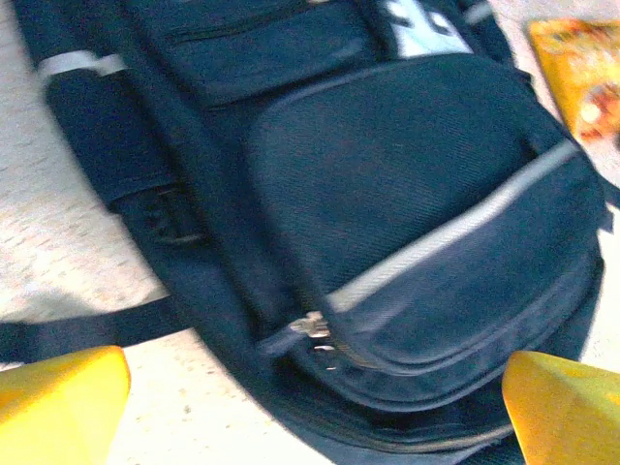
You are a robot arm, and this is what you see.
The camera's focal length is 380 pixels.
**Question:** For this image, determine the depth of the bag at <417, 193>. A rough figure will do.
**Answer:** 8 in

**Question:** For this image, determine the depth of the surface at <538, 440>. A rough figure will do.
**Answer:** 3 in

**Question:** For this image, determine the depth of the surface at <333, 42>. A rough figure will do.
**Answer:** 9 in

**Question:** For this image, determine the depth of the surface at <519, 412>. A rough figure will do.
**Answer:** 3 in

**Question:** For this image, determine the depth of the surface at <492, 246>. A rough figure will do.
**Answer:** 8 in

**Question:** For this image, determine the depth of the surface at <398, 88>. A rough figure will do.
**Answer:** 9 in

